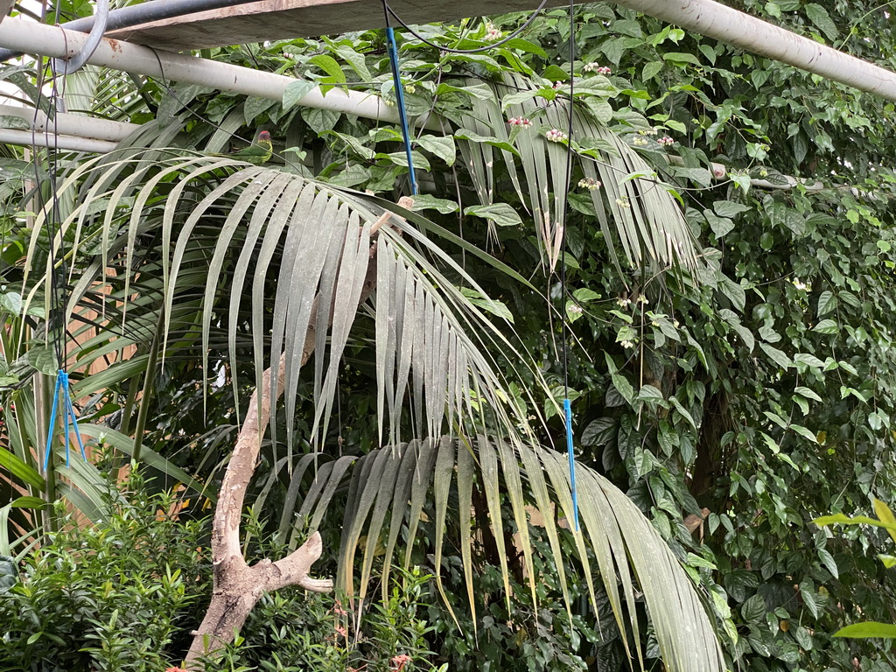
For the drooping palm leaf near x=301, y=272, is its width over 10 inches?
Yes

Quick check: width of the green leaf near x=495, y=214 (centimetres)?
Maybe 5.3 centimetres.

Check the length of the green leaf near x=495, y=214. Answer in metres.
Best guess, 0.162 metres.

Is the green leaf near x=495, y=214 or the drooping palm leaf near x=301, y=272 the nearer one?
The drooping palm leaf is closer.

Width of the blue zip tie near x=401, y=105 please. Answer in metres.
I'd estimate 0.008 metres.

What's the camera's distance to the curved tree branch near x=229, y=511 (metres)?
About 2.669 metres.

